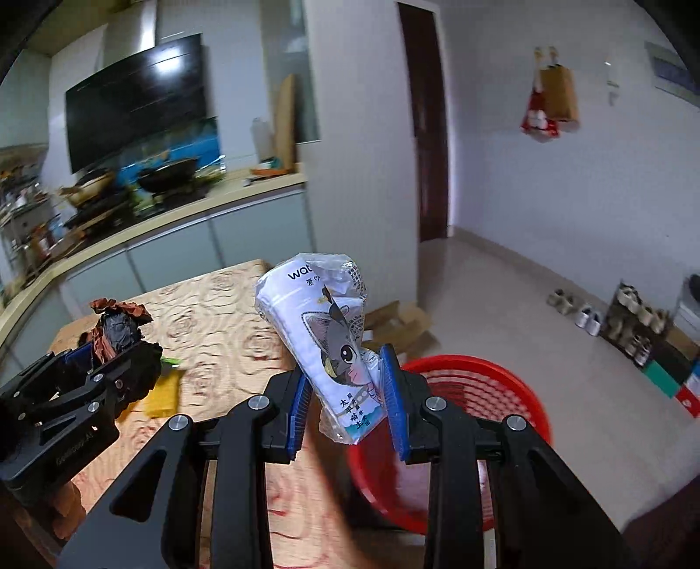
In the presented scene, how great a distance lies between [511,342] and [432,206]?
1.327 m

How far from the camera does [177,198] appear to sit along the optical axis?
0.989 meters

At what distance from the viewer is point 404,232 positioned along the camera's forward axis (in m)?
0.942

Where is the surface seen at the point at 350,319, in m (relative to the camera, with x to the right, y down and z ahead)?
(0.001, 0.013, 0.112)

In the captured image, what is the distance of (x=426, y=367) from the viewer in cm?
29.4

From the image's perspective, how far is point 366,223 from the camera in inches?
33.94

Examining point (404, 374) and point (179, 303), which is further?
point (179, 303)

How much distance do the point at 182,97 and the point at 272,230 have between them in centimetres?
90.1

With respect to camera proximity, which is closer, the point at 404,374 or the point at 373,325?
the point at 404,374

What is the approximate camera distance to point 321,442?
0.250 meters

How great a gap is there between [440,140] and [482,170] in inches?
15.86

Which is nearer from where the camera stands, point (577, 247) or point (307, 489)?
point (307, 489)

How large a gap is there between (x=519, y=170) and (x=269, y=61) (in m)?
1.667

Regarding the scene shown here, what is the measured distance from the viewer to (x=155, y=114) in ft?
2.844

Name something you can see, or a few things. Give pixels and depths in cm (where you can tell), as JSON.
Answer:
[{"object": "cartoon cat", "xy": [326, 342], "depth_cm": 10.0}, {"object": "red mesh basket", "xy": [495, 390]}]

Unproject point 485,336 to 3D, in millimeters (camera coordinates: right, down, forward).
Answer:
(681, 244, 1196)

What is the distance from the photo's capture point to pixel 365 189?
0.802 meters

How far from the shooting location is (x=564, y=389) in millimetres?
825
